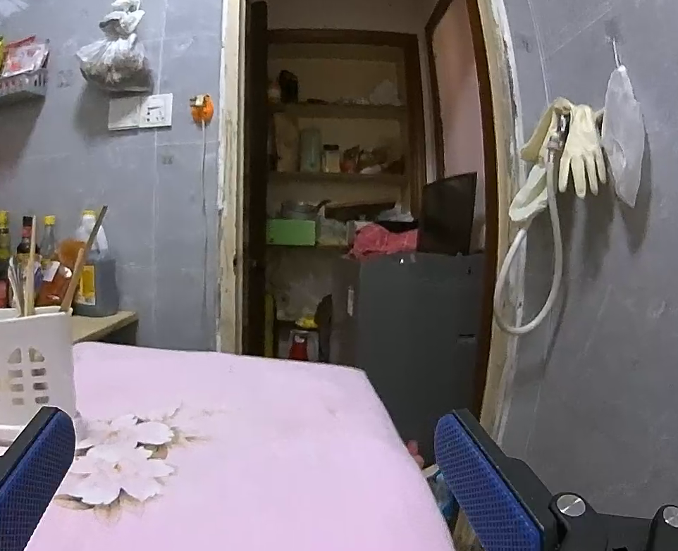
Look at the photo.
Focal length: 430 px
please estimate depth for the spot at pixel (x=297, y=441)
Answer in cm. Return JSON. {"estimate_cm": 40.0}
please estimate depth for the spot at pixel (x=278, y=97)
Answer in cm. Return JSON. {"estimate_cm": 221.3}
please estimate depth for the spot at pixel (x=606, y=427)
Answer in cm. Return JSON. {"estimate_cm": 75.1}
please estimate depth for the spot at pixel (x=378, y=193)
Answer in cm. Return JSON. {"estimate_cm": 233.5}
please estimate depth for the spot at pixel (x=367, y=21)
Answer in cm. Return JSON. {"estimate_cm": 216.2}
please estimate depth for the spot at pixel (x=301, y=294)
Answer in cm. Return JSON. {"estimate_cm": 233.4}
